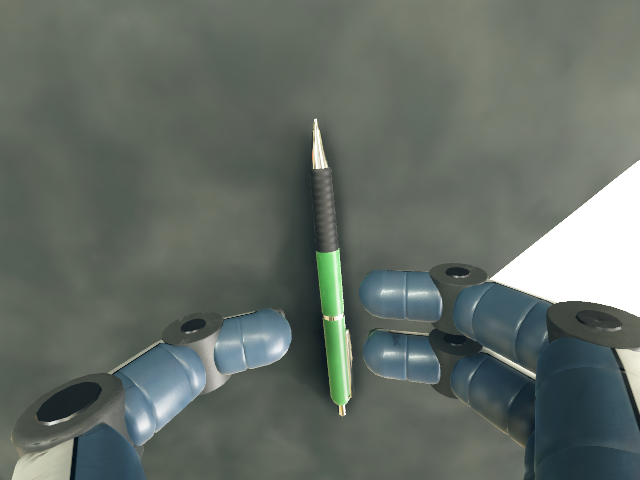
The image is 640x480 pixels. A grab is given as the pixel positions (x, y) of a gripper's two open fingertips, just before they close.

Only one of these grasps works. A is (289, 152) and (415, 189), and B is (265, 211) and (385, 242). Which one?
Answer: B

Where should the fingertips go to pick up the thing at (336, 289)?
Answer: [[283, 304], [377, 267]]

